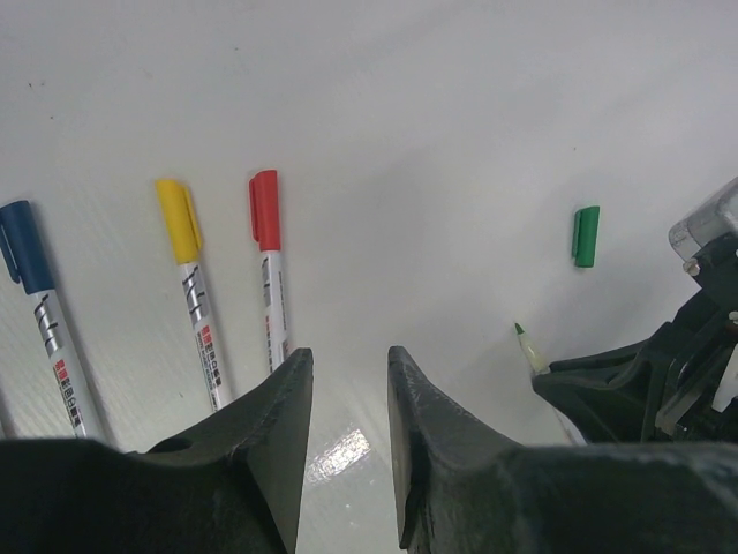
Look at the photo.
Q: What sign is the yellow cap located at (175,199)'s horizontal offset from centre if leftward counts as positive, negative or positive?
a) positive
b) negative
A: a
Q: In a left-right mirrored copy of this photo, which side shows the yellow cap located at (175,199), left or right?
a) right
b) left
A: a
